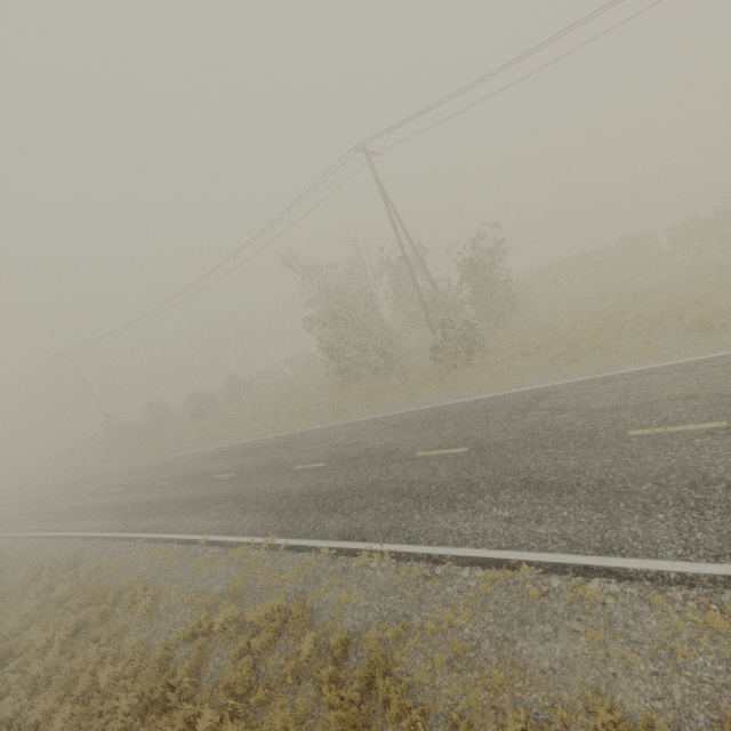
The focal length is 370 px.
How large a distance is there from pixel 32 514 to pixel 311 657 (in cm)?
3309

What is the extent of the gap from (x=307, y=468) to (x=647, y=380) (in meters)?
11.8

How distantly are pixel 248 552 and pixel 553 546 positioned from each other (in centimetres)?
900

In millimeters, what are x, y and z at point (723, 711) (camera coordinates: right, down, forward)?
(4298, 4147, 4387)

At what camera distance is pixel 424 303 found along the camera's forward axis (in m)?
21.2

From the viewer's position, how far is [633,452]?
8242mm

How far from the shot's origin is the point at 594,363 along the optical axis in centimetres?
1318

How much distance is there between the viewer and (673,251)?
765 inches

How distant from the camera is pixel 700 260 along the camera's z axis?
17.1 meters

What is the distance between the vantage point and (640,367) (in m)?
11.5

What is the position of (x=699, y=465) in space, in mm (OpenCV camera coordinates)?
(6616, 1979, 7238)

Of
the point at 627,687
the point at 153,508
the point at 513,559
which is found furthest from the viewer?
the point at 153,508

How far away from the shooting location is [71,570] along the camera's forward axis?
53.1 ft

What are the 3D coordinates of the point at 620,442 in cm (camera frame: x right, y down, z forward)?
(607, 183, 869)

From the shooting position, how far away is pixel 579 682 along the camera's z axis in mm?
5203

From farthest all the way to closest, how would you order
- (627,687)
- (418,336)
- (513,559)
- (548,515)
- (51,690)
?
(418,336), (51,690), (548,515), (513,559), (627,687)

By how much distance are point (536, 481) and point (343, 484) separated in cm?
621

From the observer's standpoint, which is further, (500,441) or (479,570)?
(500,441)

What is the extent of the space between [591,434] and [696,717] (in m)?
5.83

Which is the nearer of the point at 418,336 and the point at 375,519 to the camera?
the point at 375,519

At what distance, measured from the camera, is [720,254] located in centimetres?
1630

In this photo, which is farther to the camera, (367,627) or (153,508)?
(153,508)

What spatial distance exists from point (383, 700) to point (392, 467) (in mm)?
6395
